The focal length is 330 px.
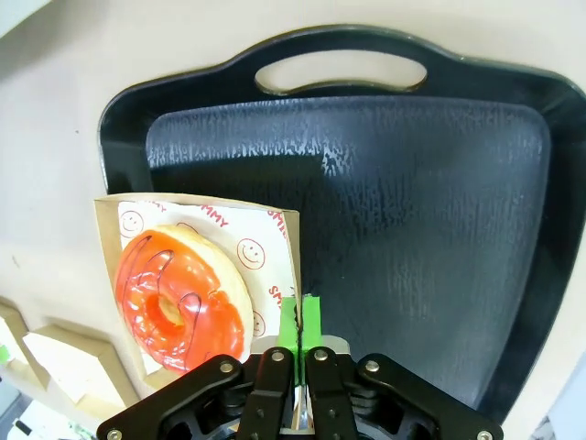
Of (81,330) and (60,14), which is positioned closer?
(60,14)

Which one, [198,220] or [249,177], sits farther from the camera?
[249,177]

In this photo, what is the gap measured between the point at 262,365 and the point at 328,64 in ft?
0.468

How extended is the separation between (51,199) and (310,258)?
0.751 ft

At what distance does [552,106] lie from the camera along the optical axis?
0.436ft

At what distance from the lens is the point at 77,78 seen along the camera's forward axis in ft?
0.621

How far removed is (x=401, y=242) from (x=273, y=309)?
0.280ft

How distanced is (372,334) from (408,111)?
0.147 m

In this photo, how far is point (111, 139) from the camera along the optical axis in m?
0.176

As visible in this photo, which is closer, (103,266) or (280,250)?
(280,250)

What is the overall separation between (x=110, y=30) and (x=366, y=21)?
16.6 cm

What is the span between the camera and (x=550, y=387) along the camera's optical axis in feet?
0.723

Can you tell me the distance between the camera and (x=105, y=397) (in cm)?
35.0

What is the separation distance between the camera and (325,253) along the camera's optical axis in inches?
7.91

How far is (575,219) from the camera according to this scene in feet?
0.467

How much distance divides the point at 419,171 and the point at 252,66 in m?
0.104

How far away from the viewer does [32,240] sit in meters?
0.264

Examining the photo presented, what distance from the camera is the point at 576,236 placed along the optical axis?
0.469 feet

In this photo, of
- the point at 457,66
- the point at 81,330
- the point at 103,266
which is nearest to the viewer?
the point at 457,66

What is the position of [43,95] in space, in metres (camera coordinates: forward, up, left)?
(0.199, 0.107, 0.203)

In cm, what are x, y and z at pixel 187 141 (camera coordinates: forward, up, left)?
(19.0, 5.2, 6.4)

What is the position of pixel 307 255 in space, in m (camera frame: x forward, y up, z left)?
(0.204, -0.017, -0.008)

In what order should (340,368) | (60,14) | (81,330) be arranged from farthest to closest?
1. (81,330)
2. (60,14)
3. (340,368)
